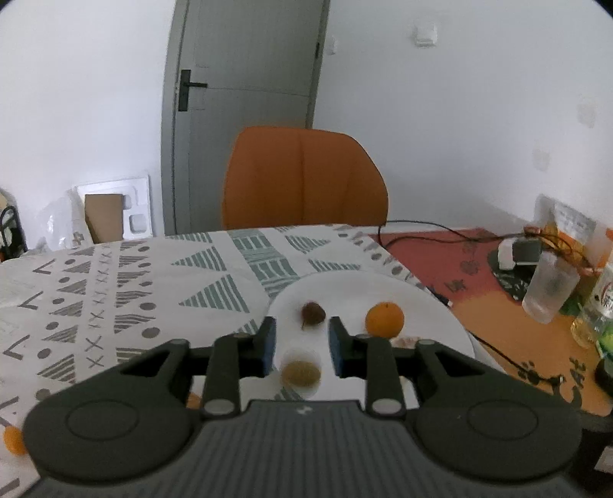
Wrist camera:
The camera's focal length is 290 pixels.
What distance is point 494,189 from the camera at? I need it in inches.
Around 27.8 inches.
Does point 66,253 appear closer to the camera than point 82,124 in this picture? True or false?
True.
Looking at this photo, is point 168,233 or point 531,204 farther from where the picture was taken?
Point 168,233.
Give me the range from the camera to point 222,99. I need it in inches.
Around 53.1 inches.
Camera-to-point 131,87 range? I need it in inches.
Around 43.2 inches.
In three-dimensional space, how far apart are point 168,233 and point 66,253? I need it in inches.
Around 52.0 inches.
